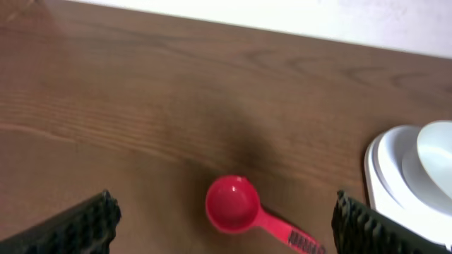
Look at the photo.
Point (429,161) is 1.6 inches above the table.
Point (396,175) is 1.5 inches above the table.
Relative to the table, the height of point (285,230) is 0.6 inches.
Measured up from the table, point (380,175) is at 1.2 inches.
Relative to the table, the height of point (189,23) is 0.0 inches.
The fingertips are 8.1 inches off the table.
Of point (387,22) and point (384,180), point (387,22) is higher.
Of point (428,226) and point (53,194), point (53,194) is lower.
